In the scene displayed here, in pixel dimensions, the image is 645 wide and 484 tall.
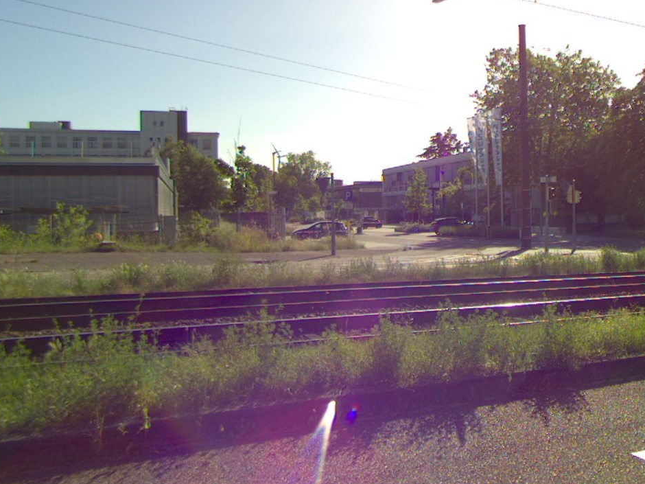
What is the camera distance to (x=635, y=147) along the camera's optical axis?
44304 mm

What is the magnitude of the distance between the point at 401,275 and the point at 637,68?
133 feet

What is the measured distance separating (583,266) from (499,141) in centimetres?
4749

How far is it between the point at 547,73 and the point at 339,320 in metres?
57.3

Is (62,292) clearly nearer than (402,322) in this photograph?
No

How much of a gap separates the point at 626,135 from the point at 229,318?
42.4 metres

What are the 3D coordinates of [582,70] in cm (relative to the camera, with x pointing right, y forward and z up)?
(2351, 5799, 1493)

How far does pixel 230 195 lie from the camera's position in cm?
3299

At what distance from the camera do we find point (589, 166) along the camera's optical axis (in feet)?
163

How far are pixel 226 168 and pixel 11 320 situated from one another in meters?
24.4

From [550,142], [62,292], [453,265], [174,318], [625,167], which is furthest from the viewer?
[550,142]

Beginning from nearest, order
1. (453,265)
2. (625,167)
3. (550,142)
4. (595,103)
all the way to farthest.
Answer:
(453,265)
(625,167)
(595,103)
(550,142)

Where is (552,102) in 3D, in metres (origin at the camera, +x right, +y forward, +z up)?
(20.14, 56.63, 11.71)

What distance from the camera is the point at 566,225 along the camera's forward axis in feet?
175

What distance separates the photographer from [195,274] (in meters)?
12.8

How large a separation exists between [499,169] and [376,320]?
5304 centimetres

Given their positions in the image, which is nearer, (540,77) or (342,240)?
(342,240)

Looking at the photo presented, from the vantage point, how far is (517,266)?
1528cm

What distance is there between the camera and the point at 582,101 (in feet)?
188

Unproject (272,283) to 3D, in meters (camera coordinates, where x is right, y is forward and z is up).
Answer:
(-0.88, 12.80, -0.72)

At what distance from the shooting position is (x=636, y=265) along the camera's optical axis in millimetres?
16493

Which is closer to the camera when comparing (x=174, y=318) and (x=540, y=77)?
(x=174, y=318)

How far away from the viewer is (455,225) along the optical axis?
55037 millimetres
